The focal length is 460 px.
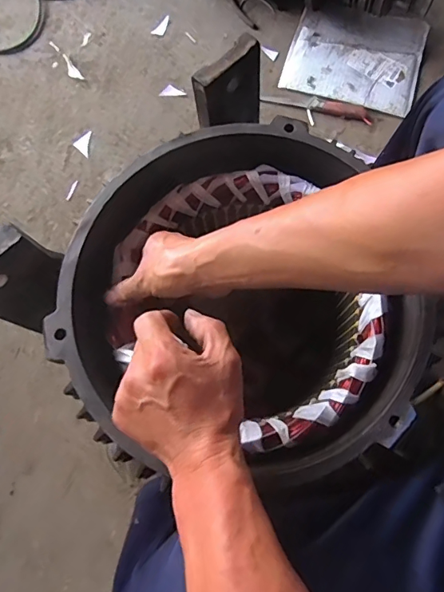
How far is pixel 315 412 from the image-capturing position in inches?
17.86

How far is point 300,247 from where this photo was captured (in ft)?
1.14

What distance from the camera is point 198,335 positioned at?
368 millimetres

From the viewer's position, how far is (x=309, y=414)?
456mm

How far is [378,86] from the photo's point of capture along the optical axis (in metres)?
0.95

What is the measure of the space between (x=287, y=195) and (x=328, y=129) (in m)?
0.53

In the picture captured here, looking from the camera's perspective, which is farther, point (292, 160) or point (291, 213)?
point (292, 160)

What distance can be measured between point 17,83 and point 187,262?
0.85m

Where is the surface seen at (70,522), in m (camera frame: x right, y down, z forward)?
(-0.242, 0.362, 0.818)

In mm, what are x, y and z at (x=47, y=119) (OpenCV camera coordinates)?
(-372, -383, 996)

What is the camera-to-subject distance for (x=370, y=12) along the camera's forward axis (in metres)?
0.94

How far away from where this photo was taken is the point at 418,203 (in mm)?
277

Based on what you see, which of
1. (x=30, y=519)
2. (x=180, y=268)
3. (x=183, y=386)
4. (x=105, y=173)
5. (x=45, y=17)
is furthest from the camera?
(x=45, y=17)

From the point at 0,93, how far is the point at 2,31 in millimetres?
174

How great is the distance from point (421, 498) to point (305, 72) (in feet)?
2.89

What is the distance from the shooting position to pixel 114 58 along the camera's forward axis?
1.03m

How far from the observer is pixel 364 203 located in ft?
0.99

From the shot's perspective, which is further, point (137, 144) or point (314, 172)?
point (137, 144)

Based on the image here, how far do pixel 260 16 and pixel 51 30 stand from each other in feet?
1.59

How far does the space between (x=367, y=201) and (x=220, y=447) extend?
19.8 cm

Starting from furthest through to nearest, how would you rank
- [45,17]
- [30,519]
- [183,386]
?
[45,17]
[30,519]
[183,386]

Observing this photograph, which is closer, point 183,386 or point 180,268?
point 183,386

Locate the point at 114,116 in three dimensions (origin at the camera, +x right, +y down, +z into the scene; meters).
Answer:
(-0.231, -0.392, 0.993)
